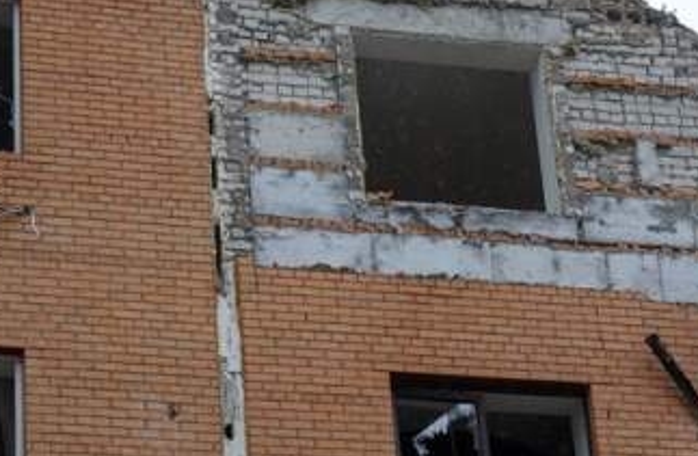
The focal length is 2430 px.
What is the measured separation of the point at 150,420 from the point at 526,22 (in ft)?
15.9

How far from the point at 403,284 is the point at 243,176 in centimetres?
139

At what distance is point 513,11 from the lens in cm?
1909

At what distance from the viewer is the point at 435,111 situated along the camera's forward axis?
20170mm

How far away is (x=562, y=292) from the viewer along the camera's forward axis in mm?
17761

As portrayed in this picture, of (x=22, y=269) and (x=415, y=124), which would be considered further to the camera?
(x=415, y=124)

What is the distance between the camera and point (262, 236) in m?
17.3

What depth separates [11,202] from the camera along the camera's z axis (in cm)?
1682

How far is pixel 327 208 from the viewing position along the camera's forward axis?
57.7 ft

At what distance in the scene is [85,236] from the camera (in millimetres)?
16859

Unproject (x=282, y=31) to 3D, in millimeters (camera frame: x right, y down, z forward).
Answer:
(-504, -1483, 18348)

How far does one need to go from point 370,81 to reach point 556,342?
3.25 metres

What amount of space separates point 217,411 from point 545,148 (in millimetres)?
3750

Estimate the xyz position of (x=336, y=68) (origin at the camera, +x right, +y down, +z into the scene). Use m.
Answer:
(-0.10, -1.20, 18.27)

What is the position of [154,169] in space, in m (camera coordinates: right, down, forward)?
(-1.38, -0.41, 17.32)

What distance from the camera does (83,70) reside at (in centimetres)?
1759

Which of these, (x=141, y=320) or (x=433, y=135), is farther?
(x=433, y=135)

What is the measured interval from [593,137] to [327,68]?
2.12m

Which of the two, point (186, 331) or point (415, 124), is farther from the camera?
point (415, 124)

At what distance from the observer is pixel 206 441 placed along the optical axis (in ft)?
53.6

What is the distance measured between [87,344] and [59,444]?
0.76 m
